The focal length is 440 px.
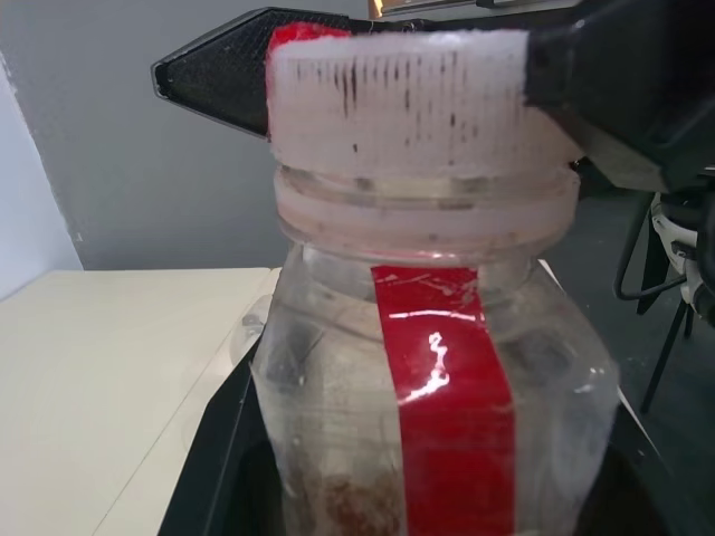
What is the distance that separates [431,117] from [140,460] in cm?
38.8

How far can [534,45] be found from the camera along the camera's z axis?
5.4cm

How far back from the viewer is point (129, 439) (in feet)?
1.222

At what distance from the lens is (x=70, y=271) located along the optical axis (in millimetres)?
719

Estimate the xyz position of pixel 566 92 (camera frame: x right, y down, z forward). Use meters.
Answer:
(0.026, -0.023, 0.055)

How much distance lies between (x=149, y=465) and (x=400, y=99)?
1.243 feet

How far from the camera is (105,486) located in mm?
330

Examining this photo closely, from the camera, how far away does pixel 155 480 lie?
331 millimetres

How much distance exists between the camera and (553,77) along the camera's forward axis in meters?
0.055

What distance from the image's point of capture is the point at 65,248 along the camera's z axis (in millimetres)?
765

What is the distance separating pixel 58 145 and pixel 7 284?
9.34 inches

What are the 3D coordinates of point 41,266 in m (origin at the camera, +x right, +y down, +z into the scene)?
(-0.522, -0.006, 0.715)

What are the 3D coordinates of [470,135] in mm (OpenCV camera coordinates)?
(15, -18, 59)

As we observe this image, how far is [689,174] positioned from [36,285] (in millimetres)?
827

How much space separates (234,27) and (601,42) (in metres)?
0.059

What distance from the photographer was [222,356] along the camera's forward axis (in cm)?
47.2

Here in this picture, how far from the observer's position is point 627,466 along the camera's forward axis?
6.2 centimetres
